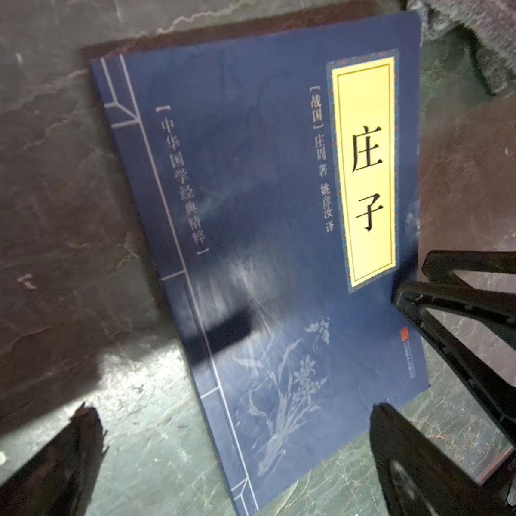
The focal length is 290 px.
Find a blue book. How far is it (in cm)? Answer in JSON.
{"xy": [264, 131], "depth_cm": 11.3}
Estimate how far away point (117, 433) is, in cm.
11.6
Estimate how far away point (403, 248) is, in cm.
15.7
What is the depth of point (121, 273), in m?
0.108
